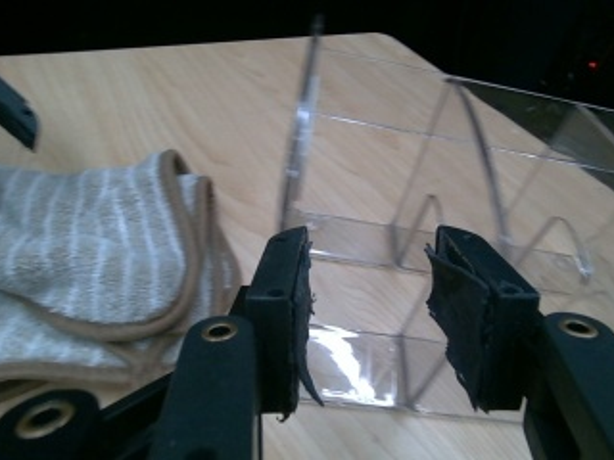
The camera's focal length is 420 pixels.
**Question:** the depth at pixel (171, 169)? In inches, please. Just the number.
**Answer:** 10.9

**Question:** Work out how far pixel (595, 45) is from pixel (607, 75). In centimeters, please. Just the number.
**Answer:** 13.2

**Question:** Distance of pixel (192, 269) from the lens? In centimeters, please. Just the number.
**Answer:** 23.3

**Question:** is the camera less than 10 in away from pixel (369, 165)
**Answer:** no

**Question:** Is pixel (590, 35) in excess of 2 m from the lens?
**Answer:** no

